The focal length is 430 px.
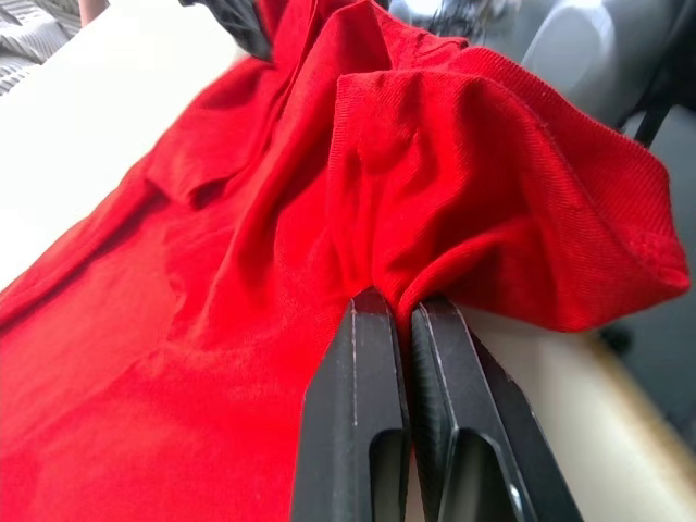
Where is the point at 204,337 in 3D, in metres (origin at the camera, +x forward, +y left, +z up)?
(0.122, 0.041, -0.022)

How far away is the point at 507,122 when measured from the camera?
0.079 metres

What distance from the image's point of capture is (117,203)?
19.8cm

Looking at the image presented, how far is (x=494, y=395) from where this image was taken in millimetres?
63

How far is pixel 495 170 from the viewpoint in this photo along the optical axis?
0.272ft

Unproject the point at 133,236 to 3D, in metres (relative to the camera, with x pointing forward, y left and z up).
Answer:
(0.200, 0.101, 0.011)

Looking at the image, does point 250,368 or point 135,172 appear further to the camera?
point 135,172

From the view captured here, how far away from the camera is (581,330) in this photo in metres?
0.091

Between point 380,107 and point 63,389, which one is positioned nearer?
point 380,107

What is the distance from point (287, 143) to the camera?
0.131 meters

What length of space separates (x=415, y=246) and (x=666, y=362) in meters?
0.088

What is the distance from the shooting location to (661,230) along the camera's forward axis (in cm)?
8.0

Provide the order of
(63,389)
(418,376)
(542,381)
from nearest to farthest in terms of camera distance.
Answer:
(418,376), (542,381), (63,389)

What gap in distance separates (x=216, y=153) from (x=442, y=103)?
5.44 inches

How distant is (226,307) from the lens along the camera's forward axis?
122 mm

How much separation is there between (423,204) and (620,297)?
4.0 cm

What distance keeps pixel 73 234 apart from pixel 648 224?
227 mm

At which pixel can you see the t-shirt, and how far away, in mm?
[359, 207], 102 mm
